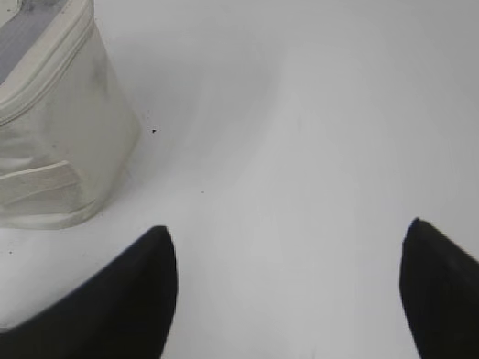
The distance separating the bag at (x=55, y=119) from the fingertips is 24.1 cm.
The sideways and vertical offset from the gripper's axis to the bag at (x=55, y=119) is 15.0 cm left and 2.1 cm down.
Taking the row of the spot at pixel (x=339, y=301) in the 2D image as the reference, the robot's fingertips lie above it.
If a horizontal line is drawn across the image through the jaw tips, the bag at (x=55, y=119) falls above it.
